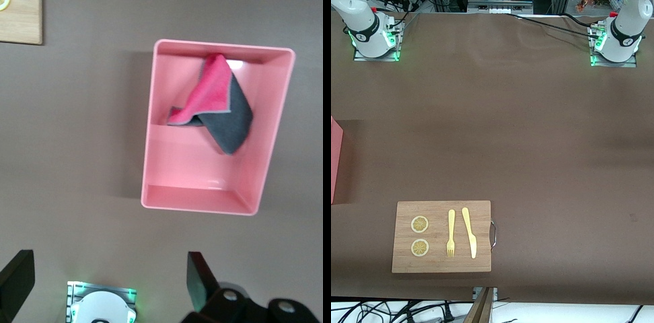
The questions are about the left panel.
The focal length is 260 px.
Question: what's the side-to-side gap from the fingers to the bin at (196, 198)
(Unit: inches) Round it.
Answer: 6in to the right to line up with the bin at (196, 198).

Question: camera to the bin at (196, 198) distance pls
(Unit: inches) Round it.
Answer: The depth is 23in.

